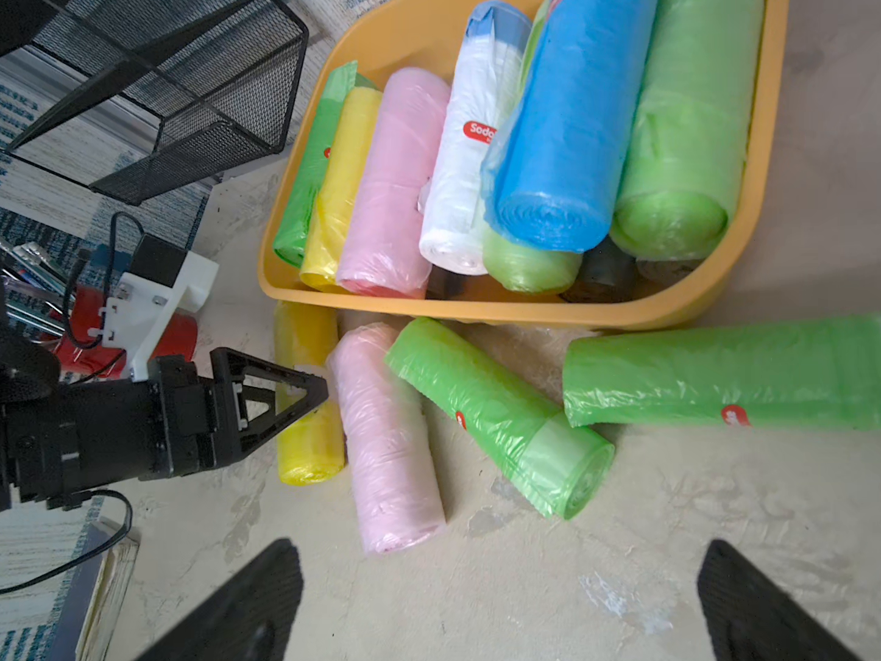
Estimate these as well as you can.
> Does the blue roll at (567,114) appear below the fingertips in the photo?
no
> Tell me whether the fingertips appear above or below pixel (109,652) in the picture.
above
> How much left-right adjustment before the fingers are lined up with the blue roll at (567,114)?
right 2.3 cm
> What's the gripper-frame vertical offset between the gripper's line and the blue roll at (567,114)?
up 8.9 cm
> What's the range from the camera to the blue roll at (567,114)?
~14.6 cm
